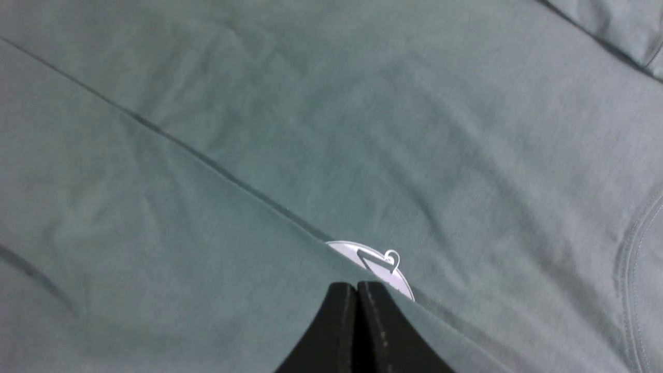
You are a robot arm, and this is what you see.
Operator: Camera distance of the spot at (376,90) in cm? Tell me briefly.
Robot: Its depth is about 27.6 cm.
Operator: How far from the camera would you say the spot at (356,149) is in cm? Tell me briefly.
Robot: About 26.8 cm.
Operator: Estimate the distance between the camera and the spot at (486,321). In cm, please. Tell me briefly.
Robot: About 24.5 cm from the camera.
